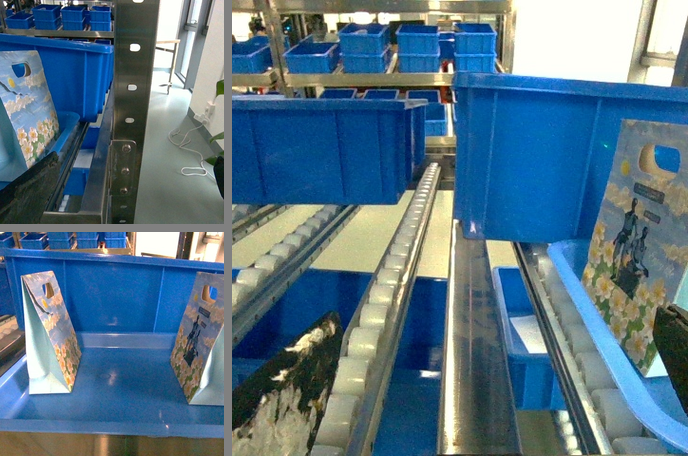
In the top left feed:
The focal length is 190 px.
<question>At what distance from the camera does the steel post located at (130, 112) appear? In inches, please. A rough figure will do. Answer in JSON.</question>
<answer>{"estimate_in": 11}</answer>
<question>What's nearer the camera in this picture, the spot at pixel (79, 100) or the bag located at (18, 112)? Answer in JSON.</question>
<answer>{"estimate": "bag located at (18, 112)"}</answer>
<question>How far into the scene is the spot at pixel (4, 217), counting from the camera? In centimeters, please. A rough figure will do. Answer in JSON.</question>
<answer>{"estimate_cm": 6}</answer>
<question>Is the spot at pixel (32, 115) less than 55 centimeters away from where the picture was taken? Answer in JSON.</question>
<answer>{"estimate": true}</answer>
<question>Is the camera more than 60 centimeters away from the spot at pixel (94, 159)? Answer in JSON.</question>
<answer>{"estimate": false}</answer>
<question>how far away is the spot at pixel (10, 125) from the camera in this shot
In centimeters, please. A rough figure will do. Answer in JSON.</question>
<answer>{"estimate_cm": 23}</answer>
